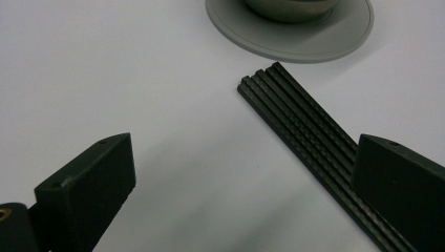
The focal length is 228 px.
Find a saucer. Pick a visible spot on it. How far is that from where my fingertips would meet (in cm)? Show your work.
Where the fingertips would meet: at (242, 139), depth ≈ 11.2 cm
Saucer: at (294, 43), depth ≈ 18.7 cm
Forward = object depth - fingertip depth = 18.7 - 11.2 = 7.5 cm
Right of the fingertips ≈ 5.0 cm
Down from the fingertips ≈ -7.4 cm
Straight-line distance = √(forward² + right² + down²) = √(7.5² + 5.0² + (-7.4)²) = 11.7 cm
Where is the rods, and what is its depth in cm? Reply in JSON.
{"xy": [298, 130], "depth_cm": 14.9}
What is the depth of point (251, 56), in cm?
18.5
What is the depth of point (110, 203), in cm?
7.1
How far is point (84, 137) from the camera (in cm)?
14.6
